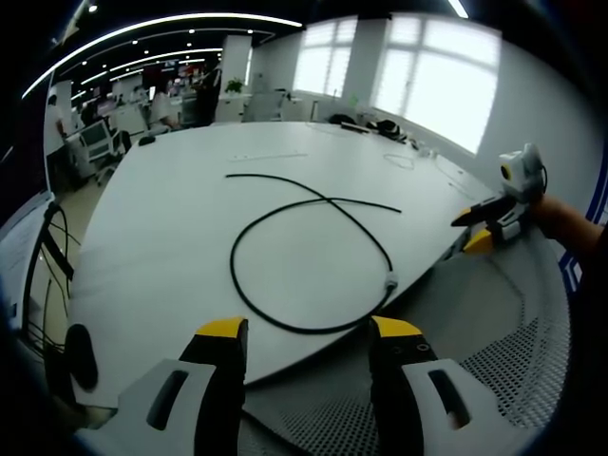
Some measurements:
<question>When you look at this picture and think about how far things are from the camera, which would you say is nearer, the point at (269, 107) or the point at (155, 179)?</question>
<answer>point at (155, 179)</answer>
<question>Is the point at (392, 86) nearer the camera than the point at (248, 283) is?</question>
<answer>no</answer>
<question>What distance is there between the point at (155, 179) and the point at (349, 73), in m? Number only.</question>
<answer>3.176</answer>
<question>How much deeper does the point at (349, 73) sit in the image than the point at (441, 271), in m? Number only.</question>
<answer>2.050</answer>
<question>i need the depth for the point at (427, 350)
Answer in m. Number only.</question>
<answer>0.065</answer>
